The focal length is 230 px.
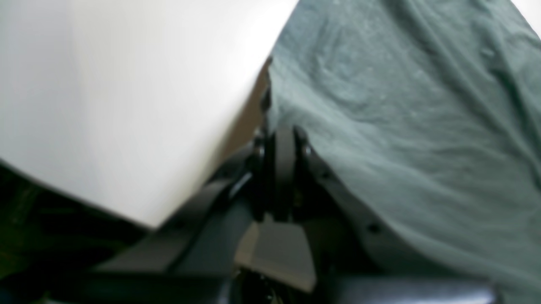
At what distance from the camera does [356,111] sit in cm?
21.4

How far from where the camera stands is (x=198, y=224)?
0.206ft

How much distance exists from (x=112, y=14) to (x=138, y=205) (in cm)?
14.5

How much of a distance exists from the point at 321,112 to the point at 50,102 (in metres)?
0.201

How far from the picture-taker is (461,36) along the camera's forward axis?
0.252 m

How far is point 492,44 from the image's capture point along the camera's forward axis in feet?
0.843

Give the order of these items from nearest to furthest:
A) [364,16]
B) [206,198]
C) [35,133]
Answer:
[206,198] → [35,133] → [364,16]

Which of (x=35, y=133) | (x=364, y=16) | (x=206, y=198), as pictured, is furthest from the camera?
(x=364, y=16)

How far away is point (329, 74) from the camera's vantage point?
0.208 meters

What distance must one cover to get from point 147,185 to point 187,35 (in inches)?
4.79

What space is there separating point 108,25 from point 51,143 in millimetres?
95

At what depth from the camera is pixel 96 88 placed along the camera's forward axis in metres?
0.166

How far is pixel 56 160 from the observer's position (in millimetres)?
157

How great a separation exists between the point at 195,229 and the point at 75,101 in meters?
0.168

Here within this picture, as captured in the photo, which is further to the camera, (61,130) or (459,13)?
(459,13)

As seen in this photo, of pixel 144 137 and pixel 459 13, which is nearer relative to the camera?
pixel 144 137

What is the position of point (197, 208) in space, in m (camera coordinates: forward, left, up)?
(0.069, 0.023, -0.016)

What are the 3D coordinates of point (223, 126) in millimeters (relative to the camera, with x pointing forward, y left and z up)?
(186, 42, 23)

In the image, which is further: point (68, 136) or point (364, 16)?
point (364, 16)

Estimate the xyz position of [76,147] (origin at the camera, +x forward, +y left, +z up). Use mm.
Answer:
(161, 140, 5)

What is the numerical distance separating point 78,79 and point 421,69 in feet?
0.993

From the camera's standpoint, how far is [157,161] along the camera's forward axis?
0.174 m

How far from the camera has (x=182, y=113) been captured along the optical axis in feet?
0.590
